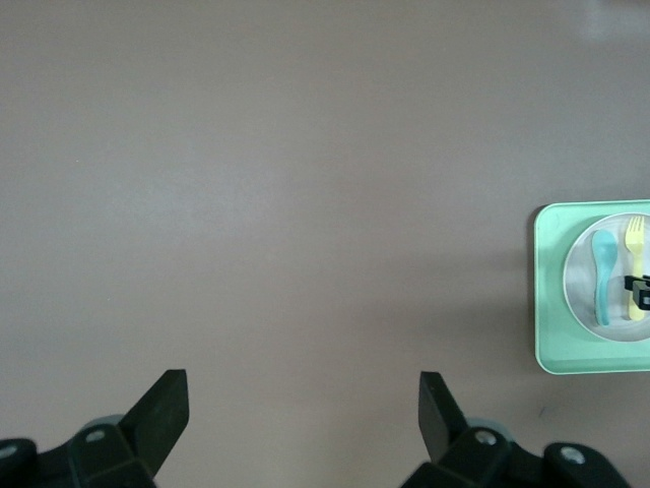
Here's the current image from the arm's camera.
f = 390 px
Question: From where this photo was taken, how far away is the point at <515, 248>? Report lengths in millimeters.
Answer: 608 mm

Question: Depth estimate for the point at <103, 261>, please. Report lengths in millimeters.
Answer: 605 mm

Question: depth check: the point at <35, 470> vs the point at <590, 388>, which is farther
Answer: the point at <590, 388>

